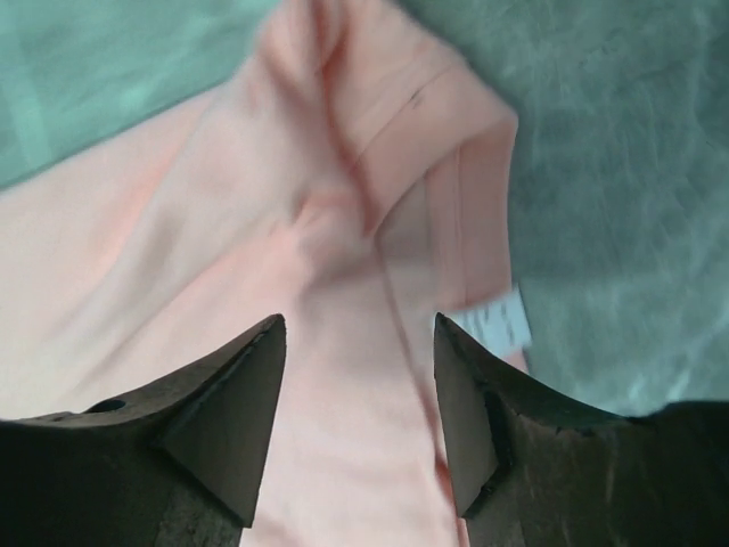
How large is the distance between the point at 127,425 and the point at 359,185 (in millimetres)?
111

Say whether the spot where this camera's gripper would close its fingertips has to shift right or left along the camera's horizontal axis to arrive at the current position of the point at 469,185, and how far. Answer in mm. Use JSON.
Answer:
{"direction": "right", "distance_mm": 38}

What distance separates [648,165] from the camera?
145 millimetres

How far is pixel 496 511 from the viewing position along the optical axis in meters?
0.07

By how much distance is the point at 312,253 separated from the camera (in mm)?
167

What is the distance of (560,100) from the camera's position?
14.0 centimetres

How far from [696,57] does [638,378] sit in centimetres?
11.5

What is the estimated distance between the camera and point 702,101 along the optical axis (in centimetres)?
13.6

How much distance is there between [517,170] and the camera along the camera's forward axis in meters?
0.15

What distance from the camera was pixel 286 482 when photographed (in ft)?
0.70

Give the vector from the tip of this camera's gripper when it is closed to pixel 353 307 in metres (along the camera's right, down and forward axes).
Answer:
(-0.002, -0.004, 0.025)

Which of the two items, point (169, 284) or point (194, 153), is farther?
point (169, 284)

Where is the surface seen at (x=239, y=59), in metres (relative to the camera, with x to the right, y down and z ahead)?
(-0.043, -0.068, 0.143)

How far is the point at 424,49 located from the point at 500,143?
0.04 meters

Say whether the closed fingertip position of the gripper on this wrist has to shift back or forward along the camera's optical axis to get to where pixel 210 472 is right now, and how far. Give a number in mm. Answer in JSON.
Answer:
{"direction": "back", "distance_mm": 65}

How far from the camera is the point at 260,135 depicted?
0.497ft

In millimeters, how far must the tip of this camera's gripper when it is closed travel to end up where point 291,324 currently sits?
41

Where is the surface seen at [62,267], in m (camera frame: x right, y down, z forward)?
(-0.125, -0.002, 0.178)

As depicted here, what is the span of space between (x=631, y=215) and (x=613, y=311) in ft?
0.12

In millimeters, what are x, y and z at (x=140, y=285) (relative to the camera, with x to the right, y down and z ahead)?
(-93, 6, 178)

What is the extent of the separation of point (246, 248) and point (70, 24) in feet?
0.30

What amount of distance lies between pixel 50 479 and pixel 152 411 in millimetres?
23

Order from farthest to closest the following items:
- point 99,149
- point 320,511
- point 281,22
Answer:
point 320,511
point 99,149
point 281,22

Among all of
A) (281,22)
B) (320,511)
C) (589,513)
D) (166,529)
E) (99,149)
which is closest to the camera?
(589,513)

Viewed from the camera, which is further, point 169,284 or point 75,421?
point 169,284

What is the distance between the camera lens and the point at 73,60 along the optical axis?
0.15 m

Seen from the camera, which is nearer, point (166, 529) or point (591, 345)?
point (166, 529)
